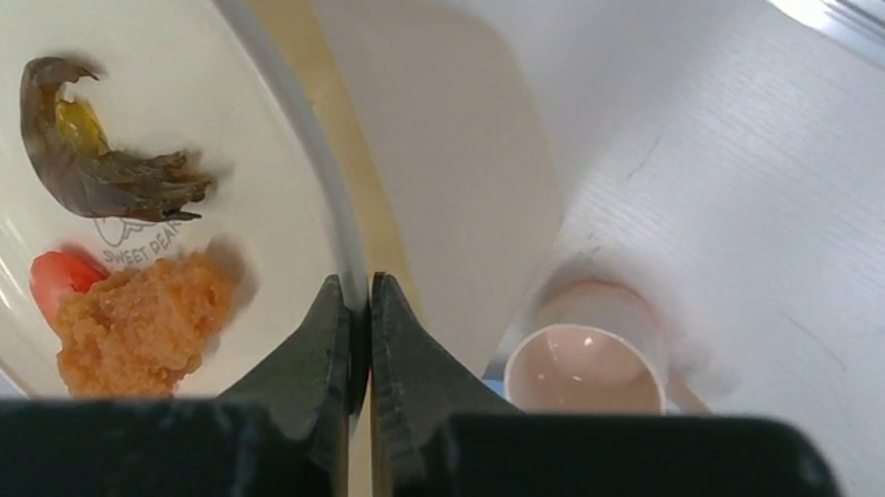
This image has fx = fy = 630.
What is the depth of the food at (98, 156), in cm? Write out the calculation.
True size: about 5.4 cm
Edges: (21, 91), (173, 220)
Apparent size = sqrt((173 - 21)^2 + (220 - 91)^2) = 199 px
Distance from the camera = focal length * true size / apparent size = 630 * 5.4 / 199 = 17.1 cm
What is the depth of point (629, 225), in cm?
40.6
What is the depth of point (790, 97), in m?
0.352
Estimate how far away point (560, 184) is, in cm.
42.0
